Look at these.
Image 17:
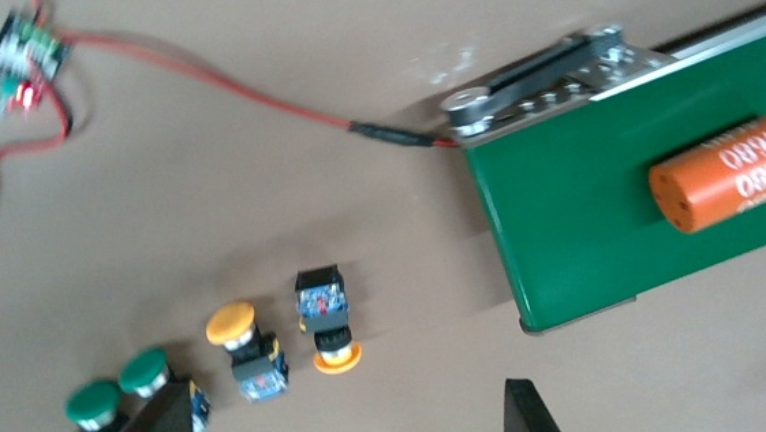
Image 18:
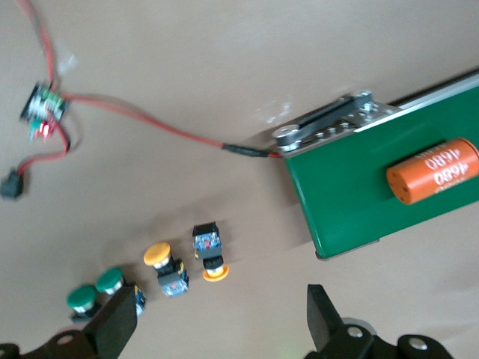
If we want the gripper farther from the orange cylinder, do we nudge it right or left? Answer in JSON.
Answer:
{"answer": "left"}
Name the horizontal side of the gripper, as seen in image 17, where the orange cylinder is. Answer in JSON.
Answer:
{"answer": "right"}
